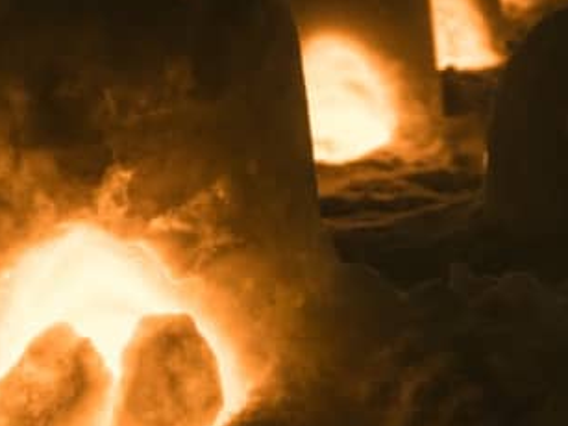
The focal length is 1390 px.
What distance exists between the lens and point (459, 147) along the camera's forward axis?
10.6 m

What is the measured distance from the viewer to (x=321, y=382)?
4.12 meters

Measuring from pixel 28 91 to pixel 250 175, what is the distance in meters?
0.69

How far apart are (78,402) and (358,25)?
695 cm

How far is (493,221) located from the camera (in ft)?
25.9

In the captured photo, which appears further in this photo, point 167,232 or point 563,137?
point 563,137

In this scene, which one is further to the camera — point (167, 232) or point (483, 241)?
point (483, 241)

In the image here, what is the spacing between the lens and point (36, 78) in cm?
396

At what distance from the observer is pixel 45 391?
156 inches

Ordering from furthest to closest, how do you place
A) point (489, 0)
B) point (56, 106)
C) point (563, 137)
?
point (489, 0), point (563, 137), point (56, 106)

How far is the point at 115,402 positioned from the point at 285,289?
638 millimetres

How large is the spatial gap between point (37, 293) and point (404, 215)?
4859 mm

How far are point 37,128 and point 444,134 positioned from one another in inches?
282

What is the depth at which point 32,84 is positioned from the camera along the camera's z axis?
156 inches

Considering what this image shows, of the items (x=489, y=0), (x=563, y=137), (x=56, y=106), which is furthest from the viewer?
(x=489, y=0)

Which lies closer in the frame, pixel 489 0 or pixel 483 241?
pixel 483 241

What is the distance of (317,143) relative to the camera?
10831mm

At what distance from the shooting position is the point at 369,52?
34.9ft

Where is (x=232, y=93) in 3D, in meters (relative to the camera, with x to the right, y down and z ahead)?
(-0.15, -0.35, 4.08)

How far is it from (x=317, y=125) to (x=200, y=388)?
22.5ft

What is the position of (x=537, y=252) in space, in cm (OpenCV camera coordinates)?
(139, 22, 756)

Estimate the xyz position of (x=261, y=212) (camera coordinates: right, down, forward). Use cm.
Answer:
(-7, 0, 419)

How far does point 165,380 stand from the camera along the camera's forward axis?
394cm
